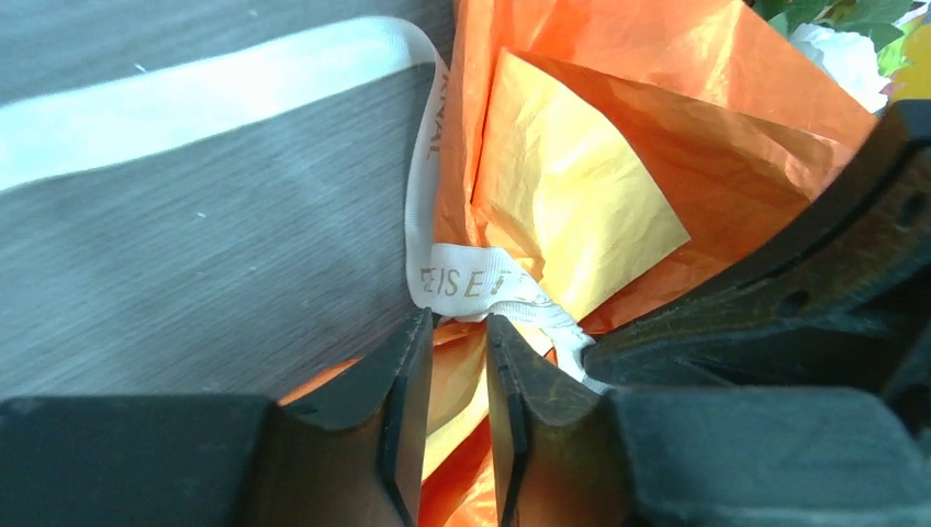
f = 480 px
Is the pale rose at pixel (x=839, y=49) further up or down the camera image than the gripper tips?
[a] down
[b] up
b
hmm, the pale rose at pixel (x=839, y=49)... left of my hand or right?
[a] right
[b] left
a
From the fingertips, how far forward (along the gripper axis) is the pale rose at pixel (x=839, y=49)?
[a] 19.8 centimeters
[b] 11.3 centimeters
b
